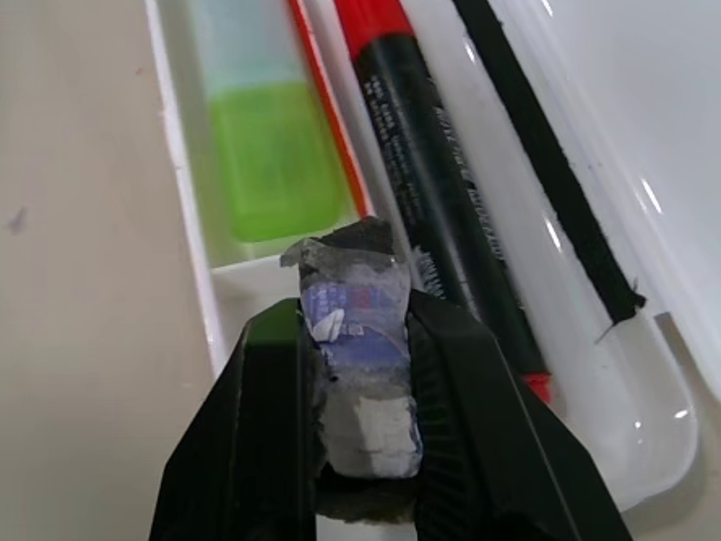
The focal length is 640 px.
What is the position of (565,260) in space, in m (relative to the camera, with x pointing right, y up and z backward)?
(0.047, 0.002, -0.152)

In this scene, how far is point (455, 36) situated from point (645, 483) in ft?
0.394

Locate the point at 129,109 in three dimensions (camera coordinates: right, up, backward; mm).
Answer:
(-63, 44, -169)

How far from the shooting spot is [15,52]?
17.4cm

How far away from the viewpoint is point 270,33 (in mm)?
164

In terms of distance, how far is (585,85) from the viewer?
0.158 m

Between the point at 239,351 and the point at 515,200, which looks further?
the point at 515,200

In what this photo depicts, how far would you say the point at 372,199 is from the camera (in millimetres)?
156

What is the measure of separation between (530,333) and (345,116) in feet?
0.236

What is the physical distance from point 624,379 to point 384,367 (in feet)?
0.259

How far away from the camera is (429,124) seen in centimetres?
15.2

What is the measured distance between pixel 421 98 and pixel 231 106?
0.046 metres

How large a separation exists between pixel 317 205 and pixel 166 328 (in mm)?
45

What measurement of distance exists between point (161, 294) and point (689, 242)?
4.56 inches

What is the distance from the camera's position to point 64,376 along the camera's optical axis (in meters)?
0.138

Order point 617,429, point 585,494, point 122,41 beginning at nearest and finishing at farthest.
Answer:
point 585,494 → point 617,429 → point 122,41

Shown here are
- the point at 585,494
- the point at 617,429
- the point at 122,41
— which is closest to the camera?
the point at 585,494

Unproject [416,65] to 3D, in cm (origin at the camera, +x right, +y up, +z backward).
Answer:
(1.4, 5.1, -15.8)

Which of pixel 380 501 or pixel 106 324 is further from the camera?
pixel 106 324

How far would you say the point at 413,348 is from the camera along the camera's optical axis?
0.272 ft

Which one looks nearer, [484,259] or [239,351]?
[239,351]

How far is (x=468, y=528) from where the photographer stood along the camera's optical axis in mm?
64

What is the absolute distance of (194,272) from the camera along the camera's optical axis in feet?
0.490
